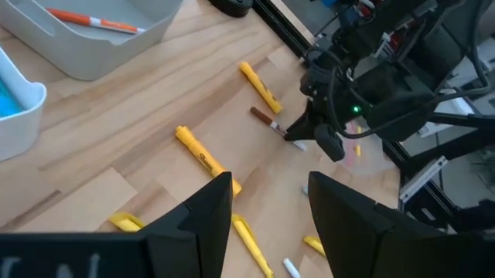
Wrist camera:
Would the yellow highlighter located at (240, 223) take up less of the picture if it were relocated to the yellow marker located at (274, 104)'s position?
yes
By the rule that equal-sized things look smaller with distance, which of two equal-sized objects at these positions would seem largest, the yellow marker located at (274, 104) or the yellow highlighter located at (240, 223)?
the yellow highlighter
